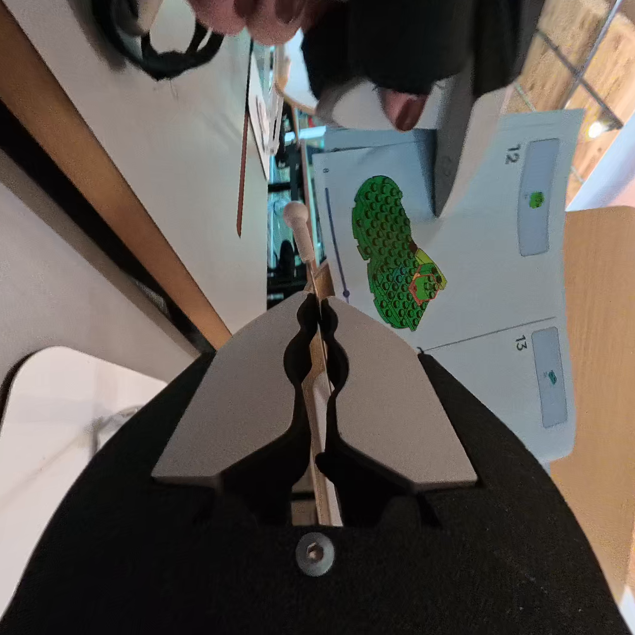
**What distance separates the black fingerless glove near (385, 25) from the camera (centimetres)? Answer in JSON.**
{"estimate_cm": 9.5}

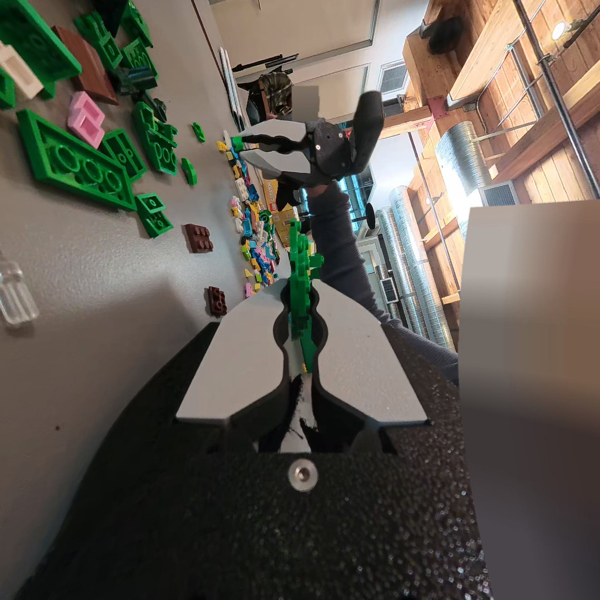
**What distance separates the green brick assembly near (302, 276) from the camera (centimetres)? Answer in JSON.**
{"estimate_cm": 10.9}

